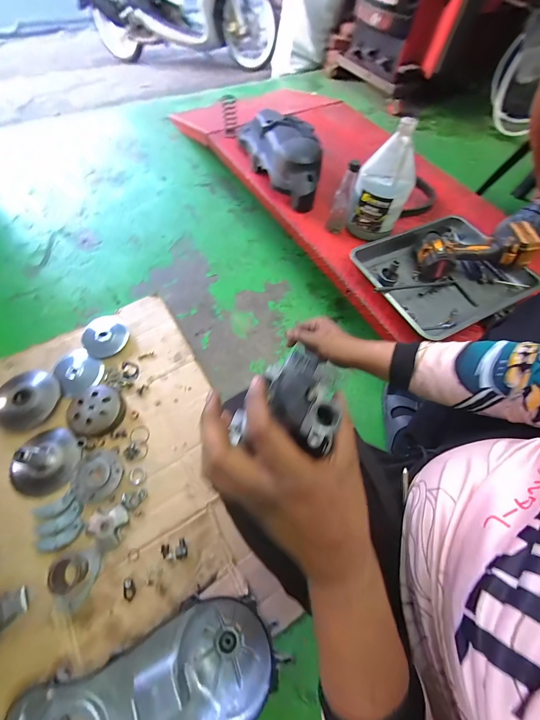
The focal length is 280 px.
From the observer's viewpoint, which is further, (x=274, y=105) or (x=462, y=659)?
(x=274, y=105)

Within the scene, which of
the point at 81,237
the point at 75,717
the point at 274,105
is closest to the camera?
the point at 75,717

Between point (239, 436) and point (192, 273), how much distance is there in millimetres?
906

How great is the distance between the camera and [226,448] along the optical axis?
0.196m

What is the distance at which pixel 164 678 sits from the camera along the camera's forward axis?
1.600 ft

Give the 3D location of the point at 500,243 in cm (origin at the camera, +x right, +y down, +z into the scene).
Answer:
(62.9, -31.7, 76.4)

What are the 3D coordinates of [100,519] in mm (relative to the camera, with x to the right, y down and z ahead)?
(-373, 351, 617)

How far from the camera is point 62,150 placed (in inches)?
50.47

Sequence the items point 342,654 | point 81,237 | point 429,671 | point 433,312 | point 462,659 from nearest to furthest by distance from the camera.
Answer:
point 462,659, point 342,654, point 429,671, point 433,312, point 81,237

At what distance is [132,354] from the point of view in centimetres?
83.9

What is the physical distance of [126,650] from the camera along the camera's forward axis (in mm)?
492

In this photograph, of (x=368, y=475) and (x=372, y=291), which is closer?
(x=368, y=475)

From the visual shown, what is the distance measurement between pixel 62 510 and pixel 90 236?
98.5 cm

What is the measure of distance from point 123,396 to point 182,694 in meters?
0.595

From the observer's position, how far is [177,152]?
1.363 m

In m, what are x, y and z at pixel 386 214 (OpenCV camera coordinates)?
(0.336, -0.418, 0.806)

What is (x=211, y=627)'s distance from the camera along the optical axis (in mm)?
544

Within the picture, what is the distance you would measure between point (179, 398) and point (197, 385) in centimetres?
5.7

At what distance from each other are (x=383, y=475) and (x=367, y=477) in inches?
1.32

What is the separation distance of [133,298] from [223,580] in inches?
33.27

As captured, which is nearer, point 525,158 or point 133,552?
point 133,552

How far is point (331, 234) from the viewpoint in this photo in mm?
870

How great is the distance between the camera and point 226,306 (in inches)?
36.25
